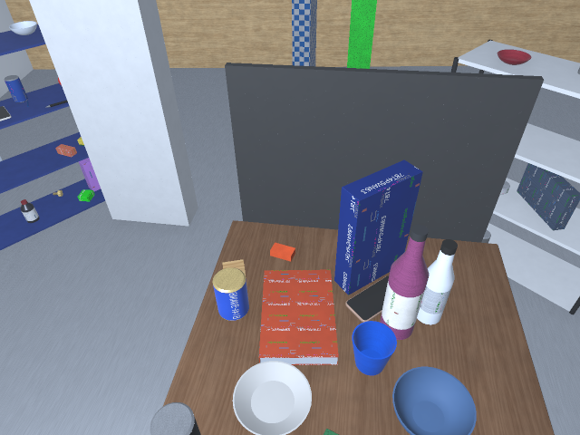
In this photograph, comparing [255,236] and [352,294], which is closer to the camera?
[352,294]

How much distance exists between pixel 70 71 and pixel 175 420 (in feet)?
5.542

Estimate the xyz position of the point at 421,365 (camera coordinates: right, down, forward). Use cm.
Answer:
(28.1, 31.6, 92.2)

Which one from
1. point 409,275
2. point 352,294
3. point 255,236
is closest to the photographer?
point 409,275

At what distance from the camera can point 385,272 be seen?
1.109m

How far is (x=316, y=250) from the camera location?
1184 millimetres

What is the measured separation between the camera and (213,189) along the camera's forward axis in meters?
2.656

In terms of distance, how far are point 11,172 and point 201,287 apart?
3.945ft

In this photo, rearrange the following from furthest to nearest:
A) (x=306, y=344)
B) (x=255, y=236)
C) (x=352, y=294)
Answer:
(x=255, y=236), (x=352, y=294), (x=306, y=344)

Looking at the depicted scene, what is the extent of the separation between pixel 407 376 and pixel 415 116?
64.2 centimetres

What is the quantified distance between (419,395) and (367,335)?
0.151 meters

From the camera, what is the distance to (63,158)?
93.25 inches

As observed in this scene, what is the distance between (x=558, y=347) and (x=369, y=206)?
4.693 ft

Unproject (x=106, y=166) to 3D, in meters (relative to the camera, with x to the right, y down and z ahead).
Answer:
(-0.935, -0.261, 2.206)

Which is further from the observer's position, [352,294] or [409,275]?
[352,294]

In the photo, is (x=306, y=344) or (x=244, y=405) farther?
(x=306, y=344)

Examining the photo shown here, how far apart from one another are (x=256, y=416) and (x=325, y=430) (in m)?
0.139

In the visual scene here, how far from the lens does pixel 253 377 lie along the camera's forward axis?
89.2cm

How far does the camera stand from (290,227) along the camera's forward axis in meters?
1.255

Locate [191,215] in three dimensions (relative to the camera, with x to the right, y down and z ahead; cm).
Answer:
(-55.1, -1.3, 242.6)

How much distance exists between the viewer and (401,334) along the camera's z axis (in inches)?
37.65

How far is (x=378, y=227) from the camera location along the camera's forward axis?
968mm

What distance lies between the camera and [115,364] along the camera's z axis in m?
1.776
